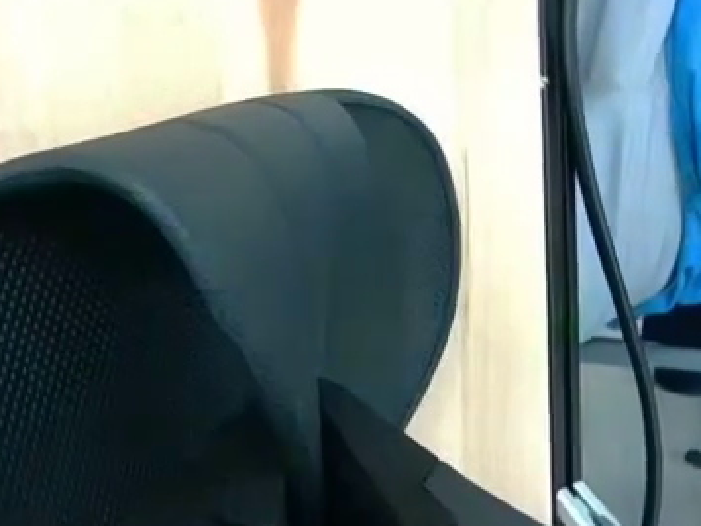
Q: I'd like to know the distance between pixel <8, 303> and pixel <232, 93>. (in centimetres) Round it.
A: About 10 cm
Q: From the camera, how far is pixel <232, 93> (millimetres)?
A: About 184 mm
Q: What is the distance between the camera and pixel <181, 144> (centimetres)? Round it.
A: About 11 cm
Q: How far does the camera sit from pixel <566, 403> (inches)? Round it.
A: About 12 in
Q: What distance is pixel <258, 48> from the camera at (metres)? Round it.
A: About 0.19 m
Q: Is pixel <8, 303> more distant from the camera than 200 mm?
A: No
